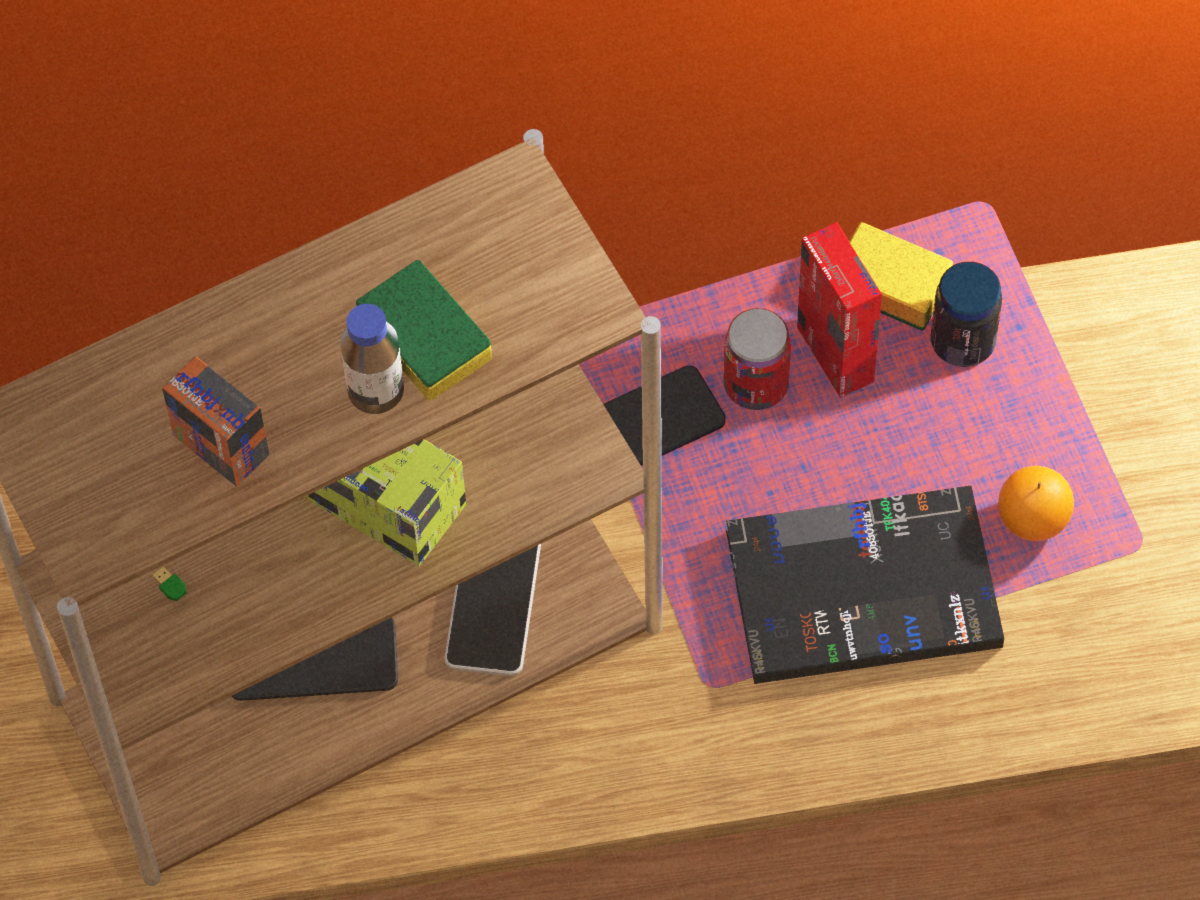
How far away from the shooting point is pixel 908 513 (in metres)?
3.766

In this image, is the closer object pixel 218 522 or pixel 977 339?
pixel 218 522

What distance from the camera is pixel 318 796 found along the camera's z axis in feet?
12.046

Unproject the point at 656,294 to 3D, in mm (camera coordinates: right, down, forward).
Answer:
(62, -170, 4497)

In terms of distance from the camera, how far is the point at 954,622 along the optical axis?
3715 mm

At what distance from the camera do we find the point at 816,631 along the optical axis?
3.714 m

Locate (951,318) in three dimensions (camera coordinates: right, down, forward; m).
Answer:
(0.324, -0.121, 3.785)

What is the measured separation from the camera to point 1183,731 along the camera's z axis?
368.6cm

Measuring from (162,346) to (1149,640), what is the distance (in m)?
1.009

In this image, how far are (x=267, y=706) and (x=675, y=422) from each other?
0.467m

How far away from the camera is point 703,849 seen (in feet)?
14.745

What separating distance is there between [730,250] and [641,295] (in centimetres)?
12.0

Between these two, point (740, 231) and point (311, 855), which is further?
point (740, 231)

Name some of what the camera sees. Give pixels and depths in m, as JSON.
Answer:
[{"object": "box", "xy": [216, 421], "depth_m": 3.113}]

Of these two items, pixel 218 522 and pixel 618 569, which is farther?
pixel 618 569

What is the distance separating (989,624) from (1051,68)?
2.462 feet

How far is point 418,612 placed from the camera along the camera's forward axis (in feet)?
12.284

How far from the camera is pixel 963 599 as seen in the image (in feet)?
12.223
